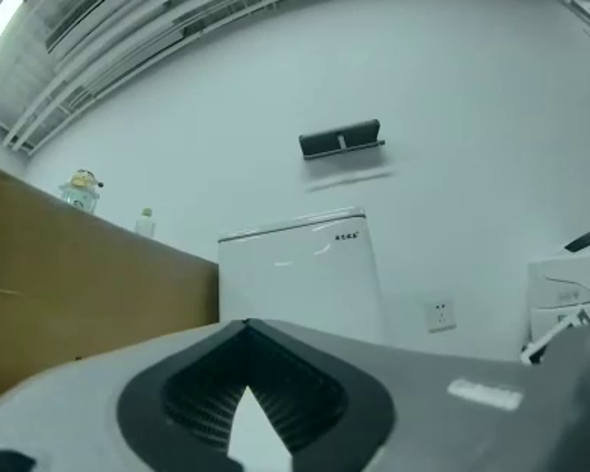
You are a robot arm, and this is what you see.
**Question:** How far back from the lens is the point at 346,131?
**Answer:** 773 millimeters

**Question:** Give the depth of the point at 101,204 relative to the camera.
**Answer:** 1071 millimeters

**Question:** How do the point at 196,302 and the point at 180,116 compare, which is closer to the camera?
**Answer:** The point at 196,302

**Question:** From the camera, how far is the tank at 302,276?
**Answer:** 489 millimeters

